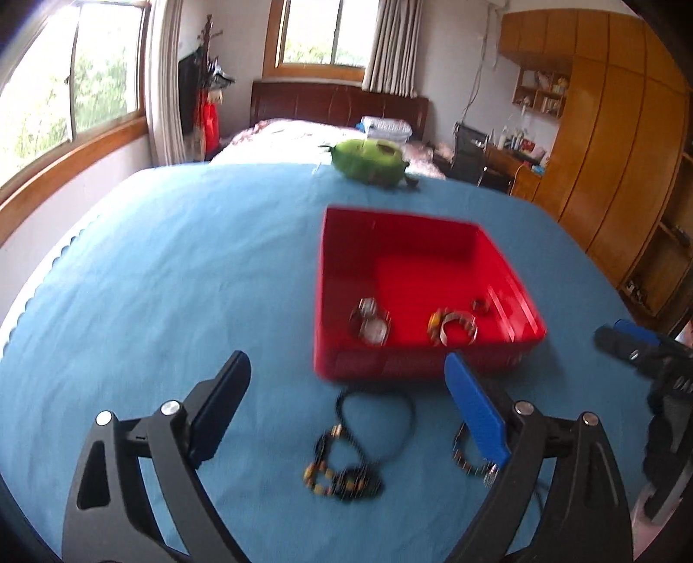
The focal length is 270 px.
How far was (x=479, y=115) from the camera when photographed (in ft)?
7.588

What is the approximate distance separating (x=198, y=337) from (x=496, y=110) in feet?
11.310

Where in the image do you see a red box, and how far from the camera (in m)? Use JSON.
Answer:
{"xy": [338, 277], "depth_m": 0.350}

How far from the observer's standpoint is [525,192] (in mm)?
1874

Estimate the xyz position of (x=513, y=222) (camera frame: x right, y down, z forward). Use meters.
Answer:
(0.434, -0.163, 0.587)

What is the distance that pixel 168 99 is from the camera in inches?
47.09

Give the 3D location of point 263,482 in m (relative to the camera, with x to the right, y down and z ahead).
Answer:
(-0.068, 0.159, 0.163)

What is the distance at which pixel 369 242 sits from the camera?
396mm

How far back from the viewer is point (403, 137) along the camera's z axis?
209.2 cm

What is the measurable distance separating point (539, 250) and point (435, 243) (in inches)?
12.88

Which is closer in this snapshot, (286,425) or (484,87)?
(286,425)

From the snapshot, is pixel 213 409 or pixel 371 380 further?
pixel 371 380

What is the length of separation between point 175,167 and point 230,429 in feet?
2.557

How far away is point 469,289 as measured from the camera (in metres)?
0.369

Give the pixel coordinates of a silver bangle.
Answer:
(455,328)

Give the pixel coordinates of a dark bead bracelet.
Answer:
(463,462)

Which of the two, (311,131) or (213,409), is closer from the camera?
(213,409)

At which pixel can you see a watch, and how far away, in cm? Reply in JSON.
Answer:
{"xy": [372, 324], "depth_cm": 27.6}

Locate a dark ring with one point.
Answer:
(480, 305)

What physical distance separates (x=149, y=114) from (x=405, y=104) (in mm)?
2336

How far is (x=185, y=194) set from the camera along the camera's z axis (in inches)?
19.37

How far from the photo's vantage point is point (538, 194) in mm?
1726
